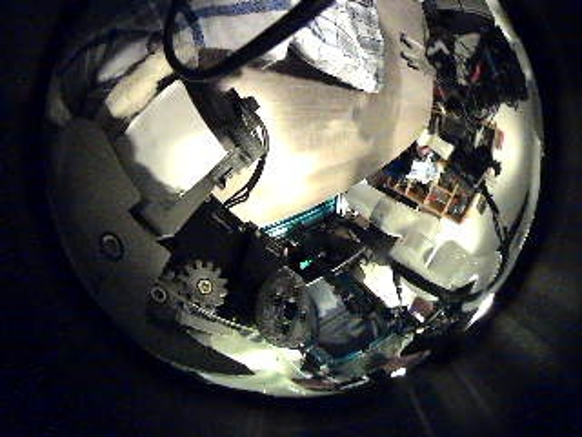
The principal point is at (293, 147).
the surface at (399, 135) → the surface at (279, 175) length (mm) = 384
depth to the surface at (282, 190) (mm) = 217
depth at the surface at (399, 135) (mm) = 354
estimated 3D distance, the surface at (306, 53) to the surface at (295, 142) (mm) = 122
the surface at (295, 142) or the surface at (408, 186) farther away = surface at (408, 186)
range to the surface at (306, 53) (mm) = 149
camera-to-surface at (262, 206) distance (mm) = 209
